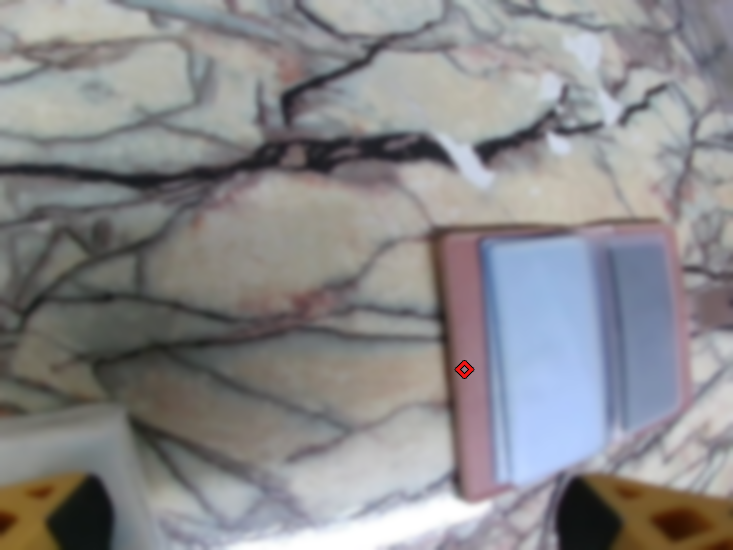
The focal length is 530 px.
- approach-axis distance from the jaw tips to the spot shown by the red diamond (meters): 0.082
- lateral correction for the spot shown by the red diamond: right
